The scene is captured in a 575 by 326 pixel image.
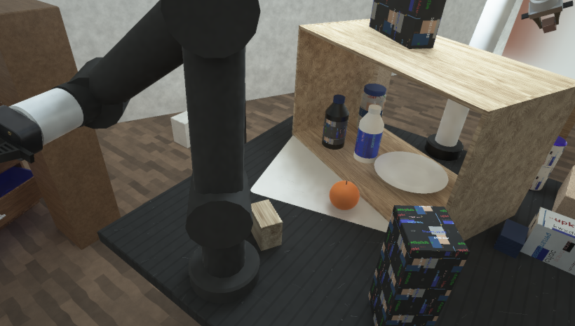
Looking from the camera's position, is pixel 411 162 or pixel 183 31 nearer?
pixel 183 31

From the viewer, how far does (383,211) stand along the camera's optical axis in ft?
2.488

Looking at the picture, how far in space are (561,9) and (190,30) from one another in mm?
1212

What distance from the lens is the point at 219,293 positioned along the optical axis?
54.8 centimetres

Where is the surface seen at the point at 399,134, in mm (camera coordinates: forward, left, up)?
(1060, -336, 85)

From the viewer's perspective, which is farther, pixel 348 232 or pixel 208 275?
pixel 348 232

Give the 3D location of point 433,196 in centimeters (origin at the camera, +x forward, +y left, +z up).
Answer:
(81.0, -33.4, -7.6)

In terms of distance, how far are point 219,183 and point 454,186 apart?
1.243ft

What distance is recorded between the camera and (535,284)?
0.630 metres

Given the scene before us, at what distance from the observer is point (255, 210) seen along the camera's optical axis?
0.664 m

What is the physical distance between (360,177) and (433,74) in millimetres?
319

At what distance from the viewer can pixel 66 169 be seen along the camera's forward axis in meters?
1.588

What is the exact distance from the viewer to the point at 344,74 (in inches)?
39.49

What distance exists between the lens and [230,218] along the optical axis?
0.477 metres

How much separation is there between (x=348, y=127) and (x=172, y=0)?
0.803 metres

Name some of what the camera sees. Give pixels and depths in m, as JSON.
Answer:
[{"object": "bottle", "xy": [335, 124], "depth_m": 0.914}, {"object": "block", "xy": [548, 24], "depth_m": 1.132}, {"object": "box", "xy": [416, 268], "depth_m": 0.430}]

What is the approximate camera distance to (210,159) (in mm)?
438
